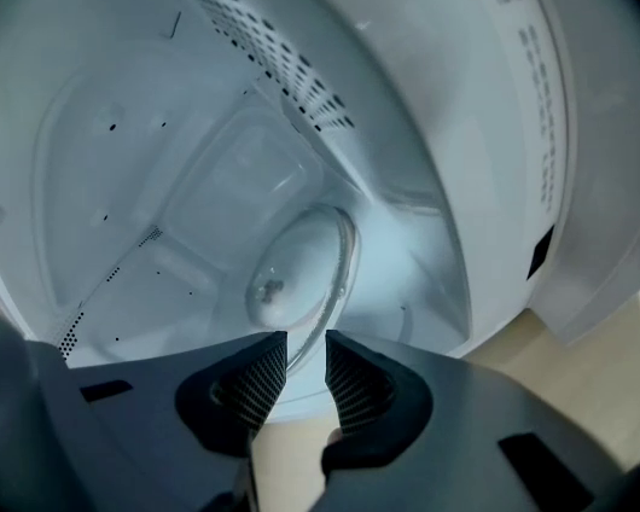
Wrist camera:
[request] closer to camera: point (280, 260) or point (306, 312)?
1: point (280, 260) 2: point (306, 312)
[reply] 2
[request] Answer this for the image: point (263, 390) closer to the camera than point (312, 362)?
1: Yes 2: No
[reply] 1
[request] Report the point-to-point distance between point (263, 390) and point (306, 312).
1: 0.174 m 2: 0.090 m 3: 0.046 m
[reply] 2
[request] From the camera's point of view, is point (228, 172) more than 0.5 m away?
1: Yes 2: No
[reply] 2
